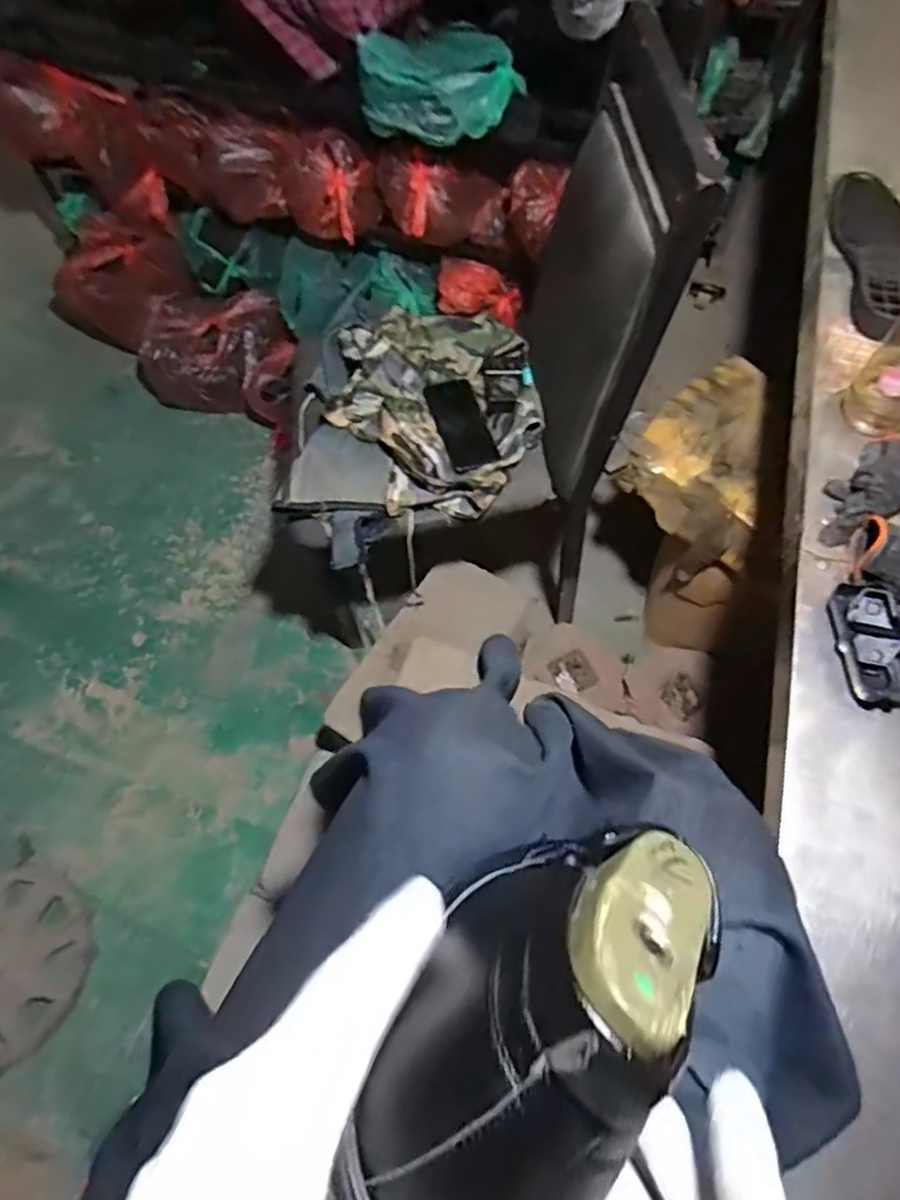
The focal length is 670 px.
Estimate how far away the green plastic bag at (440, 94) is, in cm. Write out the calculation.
Edges: (359, 85), (525, 85)
Real size ≈ 28.4 cm
Apparent size = 525 - 359 = 166 px
Depth = focal length · real size / apparent size = 670 · 28.4 / 166 = 114.6 cm
